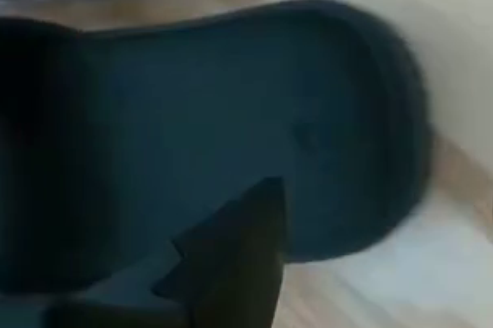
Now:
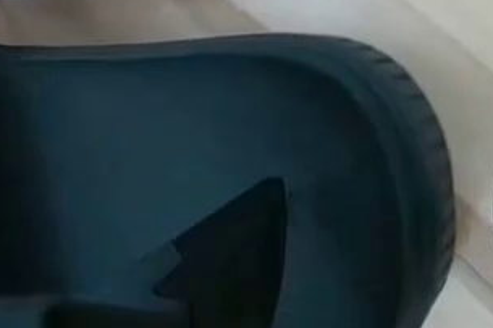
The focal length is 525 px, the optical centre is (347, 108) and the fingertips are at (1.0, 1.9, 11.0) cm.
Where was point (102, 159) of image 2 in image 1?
[155, 115]
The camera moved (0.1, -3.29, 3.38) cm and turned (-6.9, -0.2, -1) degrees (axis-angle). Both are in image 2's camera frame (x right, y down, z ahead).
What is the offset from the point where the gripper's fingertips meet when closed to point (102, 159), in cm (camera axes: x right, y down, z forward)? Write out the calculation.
Match in image 1: (155, 115)
Lens distortion: small
With the camera's turn undone = (155, 115) rotated by (6.9, 0.2, 1) degrees = (156, 48)
Disparity in y = 48 - 159 = -111 px
Pixels from centre = 48 - 108 = -60 px
Depth = (focal length × move down - pixels from centre × move ahead) / disparity = (525 × (-3.29) - (-60) × 3.38) / (-111) = (-1727.25 - (-202.8)) / (-111) = -1524.45 / (-111) = 13.7 cm
Right of the camera = (x - centre x) × depth / focal length = (102 - 347) × 13.7 / 525 = -6.4 cm
Down from the camera = (y - centre y) × depth / focal length = (159 - 108) × 13.7 / 525 = 1.3 cm
From the fingertips = (right, down, depth) - fingertips = (-6.4, 1.3, 13.7) - (1.0, 1.9, 11.0) = (-7.4, -0.6, 2.7) cm
Between the fingers? no
